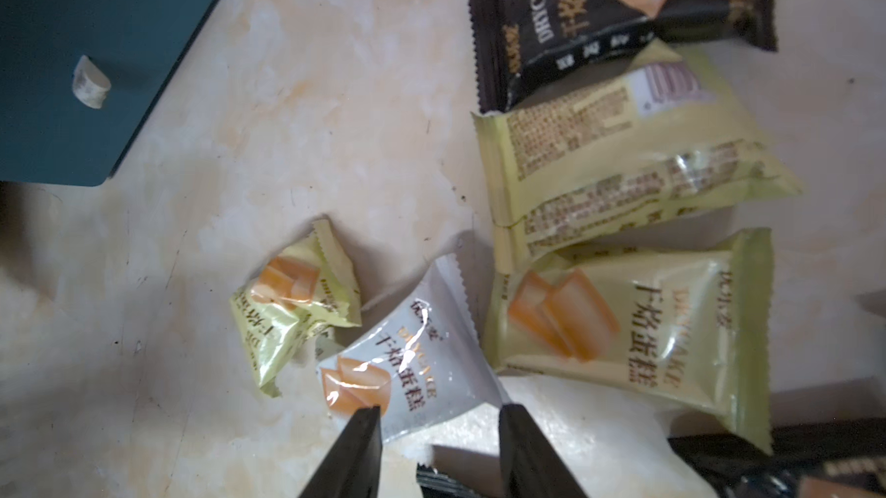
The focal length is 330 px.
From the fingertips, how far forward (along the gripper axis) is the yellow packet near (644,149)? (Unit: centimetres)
I'd say 2.4 cm.
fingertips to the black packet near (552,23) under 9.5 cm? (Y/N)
N
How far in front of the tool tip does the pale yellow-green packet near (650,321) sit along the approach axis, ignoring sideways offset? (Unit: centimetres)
1.6 cm more.
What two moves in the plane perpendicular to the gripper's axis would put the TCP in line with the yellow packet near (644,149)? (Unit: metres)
Move the gripper 0.053 m right and 0.070 m up.
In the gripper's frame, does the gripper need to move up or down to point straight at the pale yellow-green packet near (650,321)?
You'd move up.
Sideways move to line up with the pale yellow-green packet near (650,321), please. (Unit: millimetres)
Maybe 63 mm right.
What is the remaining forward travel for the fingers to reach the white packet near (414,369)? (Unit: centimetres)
3.2 cm more.
